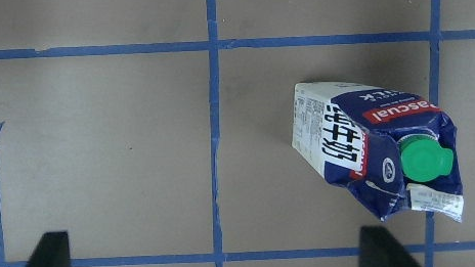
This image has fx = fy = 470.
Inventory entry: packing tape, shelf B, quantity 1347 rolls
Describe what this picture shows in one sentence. A crumpled blue and white carton with a green cap lies on a grey-brown surface crossed by blue lines, with dark gripper tips at the bottom edge.
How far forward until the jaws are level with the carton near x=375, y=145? about 0.190 m
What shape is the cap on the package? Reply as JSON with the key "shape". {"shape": "round"}
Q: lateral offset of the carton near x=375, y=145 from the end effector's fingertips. 0.135 m to the right
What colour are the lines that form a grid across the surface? Dark blue
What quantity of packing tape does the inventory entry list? The entry lists 1347 rolls of packing tape.
